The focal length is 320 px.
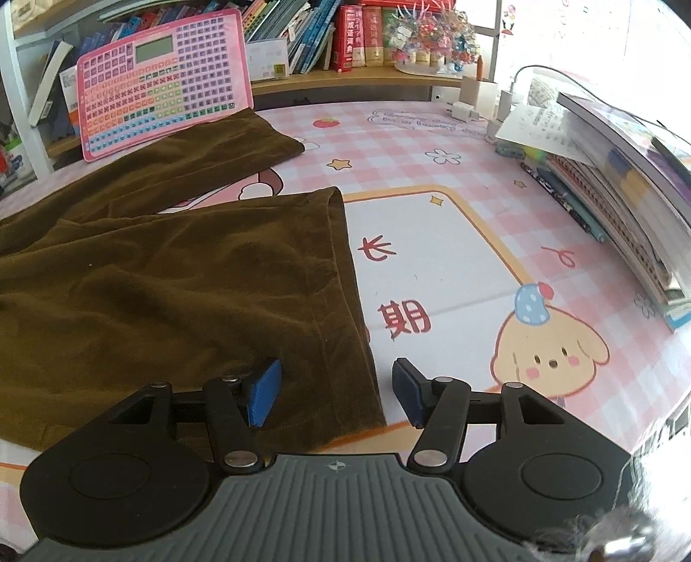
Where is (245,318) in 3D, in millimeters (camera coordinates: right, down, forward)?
(-50, 16, 176)

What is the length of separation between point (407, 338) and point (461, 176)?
0.228 meters

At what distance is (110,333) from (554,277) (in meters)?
0.341

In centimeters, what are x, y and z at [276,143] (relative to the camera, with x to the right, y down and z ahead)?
(-6.9, -17.0, 34.5)

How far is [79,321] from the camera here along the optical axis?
172mm

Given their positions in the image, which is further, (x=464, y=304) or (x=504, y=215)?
(x=504, y=215)

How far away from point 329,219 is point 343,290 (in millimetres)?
70

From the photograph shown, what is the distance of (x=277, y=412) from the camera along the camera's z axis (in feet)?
0.482

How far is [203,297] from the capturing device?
0.188 meters

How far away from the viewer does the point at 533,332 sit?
0.646 feet

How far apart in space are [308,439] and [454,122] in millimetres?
497

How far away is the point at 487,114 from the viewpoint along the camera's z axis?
44.4 centimetres

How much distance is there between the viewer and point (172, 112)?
41.5 cm

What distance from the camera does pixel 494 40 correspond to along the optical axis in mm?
419

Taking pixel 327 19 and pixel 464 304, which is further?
pixel 327 19

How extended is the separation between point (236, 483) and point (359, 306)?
0.489 feet

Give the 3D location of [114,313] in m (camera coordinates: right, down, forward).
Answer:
(-0.152, 0.016, 0.185)

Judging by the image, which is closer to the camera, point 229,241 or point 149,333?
point 149,333

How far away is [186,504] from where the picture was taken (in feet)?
0.136

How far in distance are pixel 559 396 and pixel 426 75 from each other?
23.70 inches

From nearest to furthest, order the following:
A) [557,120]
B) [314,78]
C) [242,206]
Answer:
[242,206], [557,120], [314,78]

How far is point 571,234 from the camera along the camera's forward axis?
0.267m

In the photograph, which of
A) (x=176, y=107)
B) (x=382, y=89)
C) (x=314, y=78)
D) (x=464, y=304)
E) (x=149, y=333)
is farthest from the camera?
(x=382, y=89)
